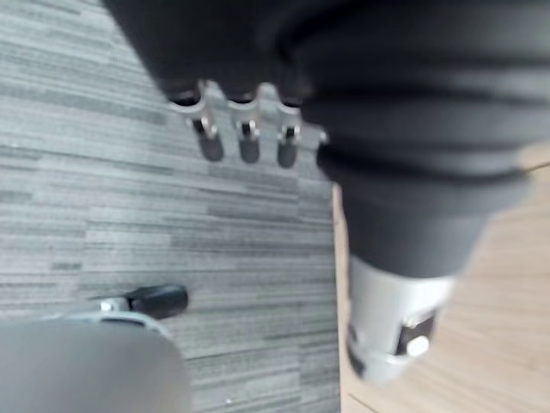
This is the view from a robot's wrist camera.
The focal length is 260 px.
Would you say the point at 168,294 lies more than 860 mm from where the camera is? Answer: No.
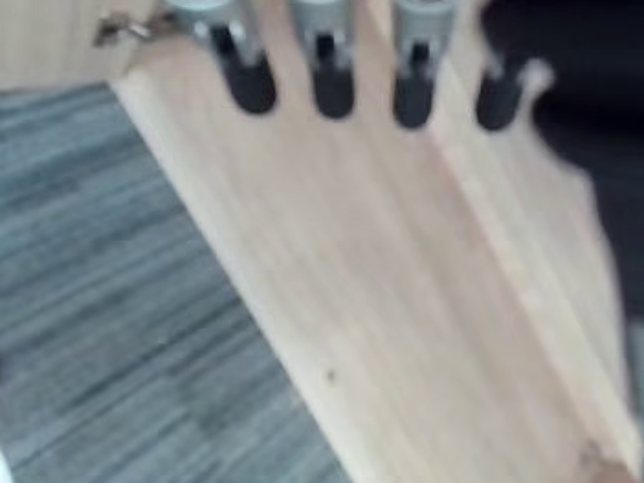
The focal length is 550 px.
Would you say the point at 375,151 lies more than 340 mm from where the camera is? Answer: Yes.
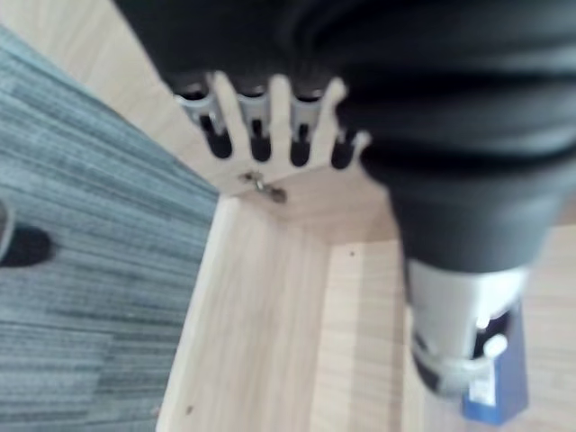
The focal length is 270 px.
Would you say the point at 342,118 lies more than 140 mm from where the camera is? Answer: No.
